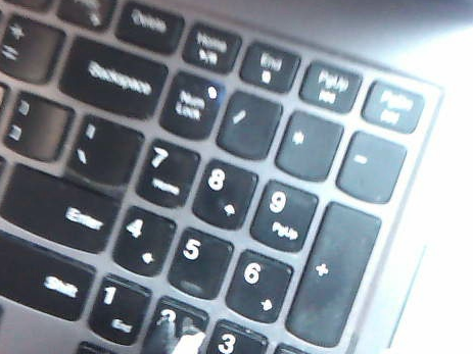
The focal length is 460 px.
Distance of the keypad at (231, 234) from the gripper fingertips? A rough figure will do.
About 3 cm.
